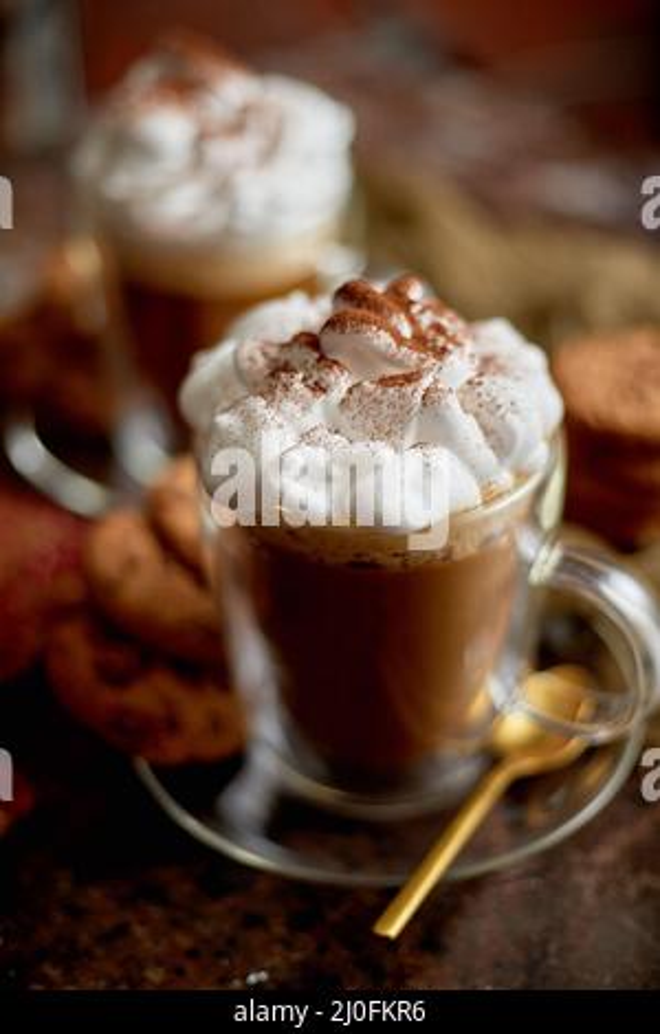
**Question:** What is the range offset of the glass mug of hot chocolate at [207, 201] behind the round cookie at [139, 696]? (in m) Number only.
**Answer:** 0.085

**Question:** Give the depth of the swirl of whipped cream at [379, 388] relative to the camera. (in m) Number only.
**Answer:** 0.492

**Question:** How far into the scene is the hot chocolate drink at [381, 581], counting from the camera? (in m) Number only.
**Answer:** 0.500

